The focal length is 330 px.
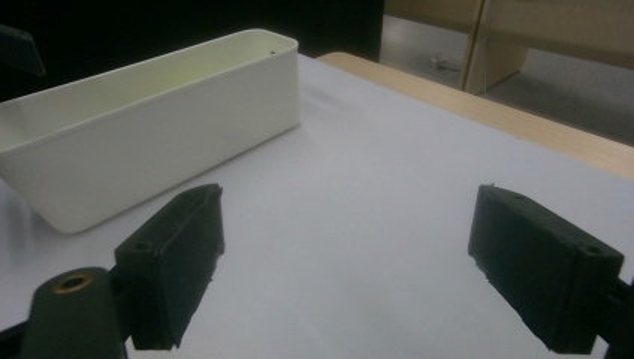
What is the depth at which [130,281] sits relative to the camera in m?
0.061

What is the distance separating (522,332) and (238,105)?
291 millimetres

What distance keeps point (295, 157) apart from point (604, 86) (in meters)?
2.147

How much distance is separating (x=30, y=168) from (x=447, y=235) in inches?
12.41

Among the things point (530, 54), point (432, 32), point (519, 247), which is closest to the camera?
point (519, 247)

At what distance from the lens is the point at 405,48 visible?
7.926 feet

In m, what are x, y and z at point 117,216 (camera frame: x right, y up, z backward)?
(-0.185, -0.034, -0.300)

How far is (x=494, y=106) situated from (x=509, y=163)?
15.9 centimetres

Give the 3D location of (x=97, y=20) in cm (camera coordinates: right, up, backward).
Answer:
(-57.2, 41.6, -84.4)

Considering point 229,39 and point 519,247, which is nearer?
point 519,247

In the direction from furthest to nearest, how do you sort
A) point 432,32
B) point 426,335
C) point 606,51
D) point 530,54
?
point 432,32
point 530,54
point 606,51
point 426,335

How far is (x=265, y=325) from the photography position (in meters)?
0.212

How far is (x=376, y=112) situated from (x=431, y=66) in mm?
1972

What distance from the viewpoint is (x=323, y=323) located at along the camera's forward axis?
0.690 feet

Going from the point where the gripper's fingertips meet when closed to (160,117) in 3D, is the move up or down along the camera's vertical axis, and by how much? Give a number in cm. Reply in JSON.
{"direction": "up", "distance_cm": 5.9}

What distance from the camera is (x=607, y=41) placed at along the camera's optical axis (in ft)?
3.829

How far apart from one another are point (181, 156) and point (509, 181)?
305 millimetres

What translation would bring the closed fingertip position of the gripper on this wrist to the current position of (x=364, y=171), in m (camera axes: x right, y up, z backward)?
(0.038, 0.014, -0.210)

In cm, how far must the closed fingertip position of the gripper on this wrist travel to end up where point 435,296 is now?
14.8

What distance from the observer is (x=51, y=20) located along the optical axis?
790 mm

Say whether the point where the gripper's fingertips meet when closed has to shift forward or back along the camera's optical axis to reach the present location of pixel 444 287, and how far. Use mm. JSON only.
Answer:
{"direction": "forward", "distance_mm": 111}

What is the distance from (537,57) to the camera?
2055mm

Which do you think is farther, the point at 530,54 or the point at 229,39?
the point at 530,54

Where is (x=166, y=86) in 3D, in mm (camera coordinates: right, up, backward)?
(-163, 101, -352)

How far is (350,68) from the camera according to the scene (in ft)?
1.890

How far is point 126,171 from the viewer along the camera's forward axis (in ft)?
0.919

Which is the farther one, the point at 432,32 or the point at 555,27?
the point at 432,32
